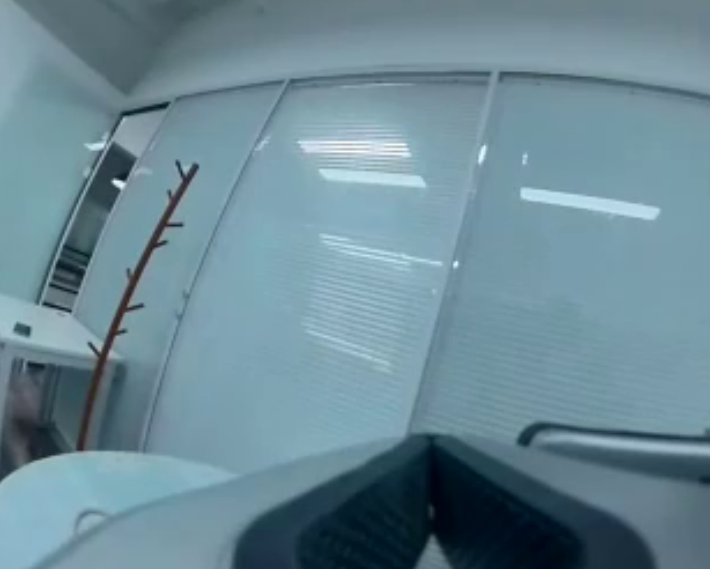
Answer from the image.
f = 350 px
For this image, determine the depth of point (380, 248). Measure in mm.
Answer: Its depth is about 1226 mm.
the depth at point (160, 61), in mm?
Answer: The camera is 2680 mm from point (160, 61).
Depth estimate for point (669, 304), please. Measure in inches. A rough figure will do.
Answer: Point (669, 304) sits about 30 in away.
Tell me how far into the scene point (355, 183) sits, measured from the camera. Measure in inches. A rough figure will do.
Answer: The camera is 53 in from point (355, 183).
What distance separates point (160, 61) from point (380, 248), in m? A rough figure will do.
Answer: approx 3.02 m
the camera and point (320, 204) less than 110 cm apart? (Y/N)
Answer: N
